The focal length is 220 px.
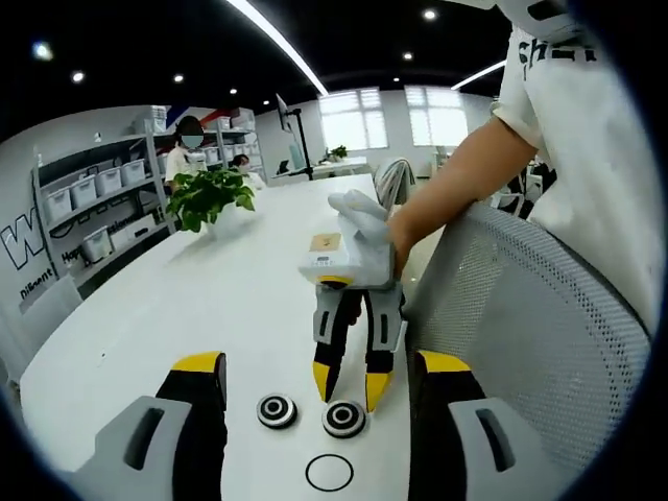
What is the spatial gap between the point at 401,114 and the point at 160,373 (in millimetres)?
6142

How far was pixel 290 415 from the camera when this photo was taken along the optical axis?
17.7 cm

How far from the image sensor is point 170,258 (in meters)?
0.72

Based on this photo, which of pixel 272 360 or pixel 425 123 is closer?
pixel 272 360

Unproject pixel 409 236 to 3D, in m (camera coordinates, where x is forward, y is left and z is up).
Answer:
(0.254, -0.097, 0.022)

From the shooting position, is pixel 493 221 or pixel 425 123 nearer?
pixel 493 221

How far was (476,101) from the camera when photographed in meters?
3.92

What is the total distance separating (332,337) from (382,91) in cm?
613.7

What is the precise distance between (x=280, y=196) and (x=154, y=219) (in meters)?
1.94

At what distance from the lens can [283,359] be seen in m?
0.27

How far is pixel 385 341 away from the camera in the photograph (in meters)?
0.18

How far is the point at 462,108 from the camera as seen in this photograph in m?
4.12

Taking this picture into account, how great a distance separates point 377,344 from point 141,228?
269.6 centimetres

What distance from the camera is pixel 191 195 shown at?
2.119ft

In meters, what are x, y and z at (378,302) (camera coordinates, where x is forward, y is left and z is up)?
(0.197, -0.045, -0.044)

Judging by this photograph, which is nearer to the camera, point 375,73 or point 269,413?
point 269,413

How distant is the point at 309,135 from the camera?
5.20 m
